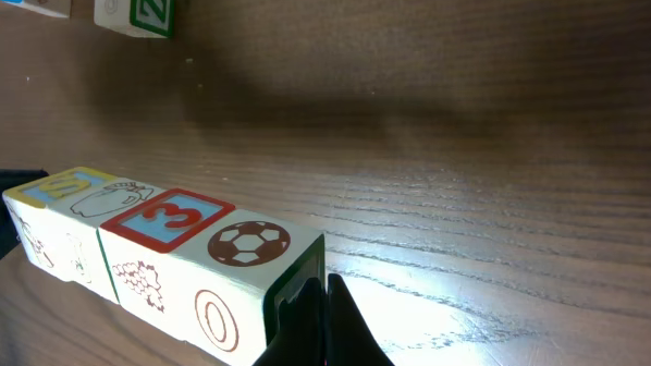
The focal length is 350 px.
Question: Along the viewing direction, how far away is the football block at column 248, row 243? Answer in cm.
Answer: 9.8 cm.

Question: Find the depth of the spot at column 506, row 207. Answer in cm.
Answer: 15.1 cm.

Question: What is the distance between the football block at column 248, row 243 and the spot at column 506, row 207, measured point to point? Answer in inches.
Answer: 4.4 in.

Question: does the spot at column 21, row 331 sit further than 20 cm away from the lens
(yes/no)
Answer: Yes.

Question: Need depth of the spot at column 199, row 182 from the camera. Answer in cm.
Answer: 21.4 cm.

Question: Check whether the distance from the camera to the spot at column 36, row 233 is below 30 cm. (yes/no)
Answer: Yes.

